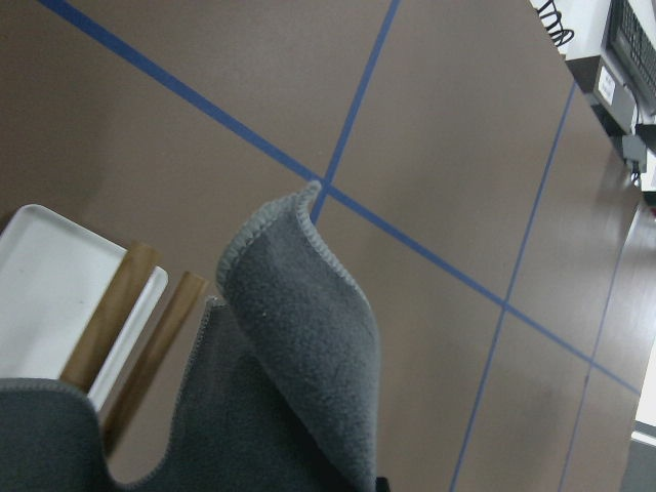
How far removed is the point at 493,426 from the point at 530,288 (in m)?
0.233

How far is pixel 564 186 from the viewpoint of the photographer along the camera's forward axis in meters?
0.827

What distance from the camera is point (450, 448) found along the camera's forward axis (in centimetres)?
68.6

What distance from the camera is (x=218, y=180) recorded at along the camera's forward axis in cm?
39.1

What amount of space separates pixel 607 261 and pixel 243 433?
1070mm

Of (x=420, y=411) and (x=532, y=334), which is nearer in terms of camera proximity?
(x=420, y=411)

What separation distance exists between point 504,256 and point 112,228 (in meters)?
0.568

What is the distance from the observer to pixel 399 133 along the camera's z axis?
52.9 centimetres

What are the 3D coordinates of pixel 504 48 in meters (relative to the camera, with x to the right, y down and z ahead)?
(0.239, -0.271, 0.645)

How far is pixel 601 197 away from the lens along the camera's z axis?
0.948m

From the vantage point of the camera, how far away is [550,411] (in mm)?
916

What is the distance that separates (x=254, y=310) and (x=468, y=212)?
554mm

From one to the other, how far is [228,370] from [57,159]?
23.2 cm

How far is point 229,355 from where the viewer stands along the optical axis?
16.4cm

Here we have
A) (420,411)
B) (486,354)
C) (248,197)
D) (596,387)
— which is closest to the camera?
(248,197)

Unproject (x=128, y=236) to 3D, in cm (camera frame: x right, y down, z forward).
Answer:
(-14.6, -0.9, 34.9)

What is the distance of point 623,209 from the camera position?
104.1 centimetres

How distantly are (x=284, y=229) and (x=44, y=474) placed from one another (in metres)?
0.097

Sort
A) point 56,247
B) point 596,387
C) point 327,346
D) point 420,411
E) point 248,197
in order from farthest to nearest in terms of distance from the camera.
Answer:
point 596,387, point 420,411, point 248,197, point 56,247, point 327,346

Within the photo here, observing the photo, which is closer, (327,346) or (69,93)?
(327,346)

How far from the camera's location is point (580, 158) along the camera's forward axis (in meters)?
0.856

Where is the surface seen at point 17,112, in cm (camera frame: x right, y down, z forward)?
(-19.2, -8.5, 29.4)
